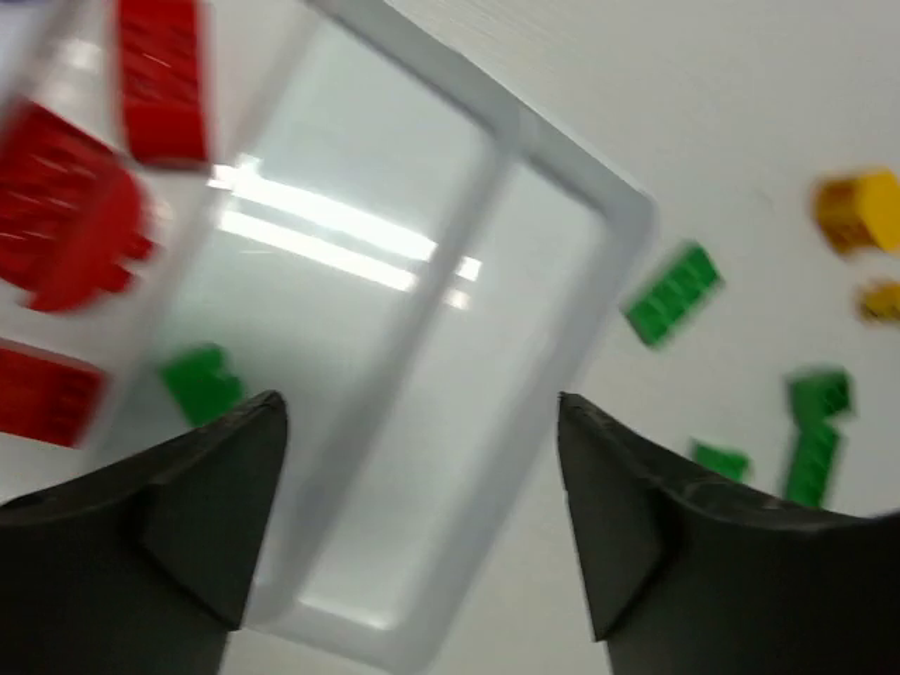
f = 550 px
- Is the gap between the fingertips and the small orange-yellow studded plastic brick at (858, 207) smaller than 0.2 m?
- no
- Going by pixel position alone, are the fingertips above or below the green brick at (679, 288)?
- below
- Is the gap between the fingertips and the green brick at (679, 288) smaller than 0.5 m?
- yes
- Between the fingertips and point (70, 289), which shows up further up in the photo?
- point (70, 289)
